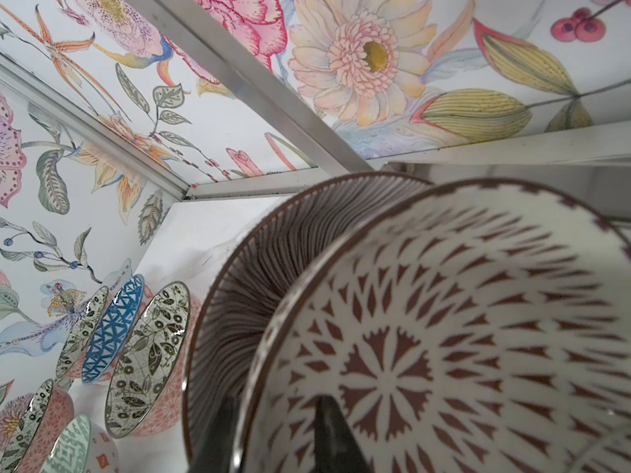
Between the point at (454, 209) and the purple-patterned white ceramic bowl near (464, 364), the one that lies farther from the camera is the purple-patterned white ceramic bowl near (464, 364).
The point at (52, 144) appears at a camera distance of 584 millimeters.
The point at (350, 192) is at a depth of 111 millimeters.
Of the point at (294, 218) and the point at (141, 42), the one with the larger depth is the point at (141, 42).
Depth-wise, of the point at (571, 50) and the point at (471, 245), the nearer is the point at (471, 245).
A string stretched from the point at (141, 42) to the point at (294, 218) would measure 351 millimeters.
